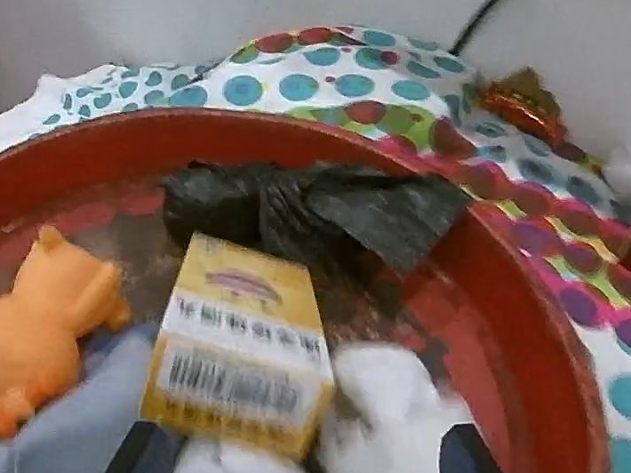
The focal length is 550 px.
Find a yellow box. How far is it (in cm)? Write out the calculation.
Pixel: (240, 366)
Endpoints: (162, 324), (332, 377)
Size in pixels = sqrt((332 - 162)^2 + (377 - 324)^2) = 178 px
Real size: about 5.0 cm
Depth = focal length * real size / size in pixels = 550 * 5.0 / 178 = 15.4 cm
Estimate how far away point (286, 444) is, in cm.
15.7
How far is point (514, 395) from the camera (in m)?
0.22
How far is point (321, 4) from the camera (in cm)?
43.6
